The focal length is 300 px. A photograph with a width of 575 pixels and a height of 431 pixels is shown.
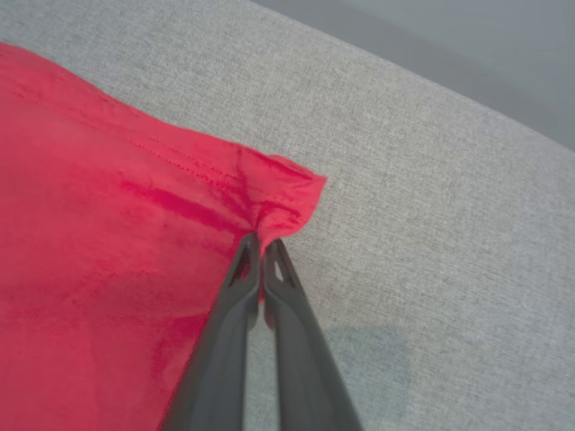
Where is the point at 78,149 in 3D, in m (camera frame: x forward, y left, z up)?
(0.124, 0.096, 0.030)

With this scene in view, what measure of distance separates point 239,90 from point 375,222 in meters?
0.101

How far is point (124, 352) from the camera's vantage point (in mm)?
119

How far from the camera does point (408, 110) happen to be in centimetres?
18.0

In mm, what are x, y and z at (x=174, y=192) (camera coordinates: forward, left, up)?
(131, 52, 11)

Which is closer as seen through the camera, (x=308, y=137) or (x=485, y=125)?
(x=308, y=137)

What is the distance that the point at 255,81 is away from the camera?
160mm

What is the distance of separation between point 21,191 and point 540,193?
280 mm

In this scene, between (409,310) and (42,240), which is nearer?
(42,240)

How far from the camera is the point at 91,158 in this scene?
12.5 cm

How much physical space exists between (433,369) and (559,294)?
8.9cm

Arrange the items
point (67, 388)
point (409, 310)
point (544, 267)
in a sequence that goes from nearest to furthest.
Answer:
point (67, 388)
point (409, 310)
point (544, 267)

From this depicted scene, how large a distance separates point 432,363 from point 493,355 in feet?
0.116

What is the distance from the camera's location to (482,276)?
0.170 m

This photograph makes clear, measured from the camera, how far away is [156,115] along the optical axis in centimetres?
14.3

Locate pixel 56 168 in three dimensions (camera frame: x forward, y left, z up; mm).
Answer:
(122, 106, 22)

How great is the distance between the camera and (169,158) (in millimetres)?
133

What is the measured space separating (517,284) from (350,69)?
0.496 ft

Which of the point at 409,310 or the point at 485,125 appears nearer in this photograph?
the point at 409,310

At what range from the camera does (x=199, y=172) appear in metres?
0.134

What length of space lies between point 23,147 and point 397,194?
0.187 m

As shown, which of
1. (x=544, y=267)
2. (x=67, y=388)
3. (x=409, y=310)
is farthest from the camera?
(x=544, y=267)

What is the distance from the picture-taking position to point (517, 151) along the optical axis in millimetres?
193
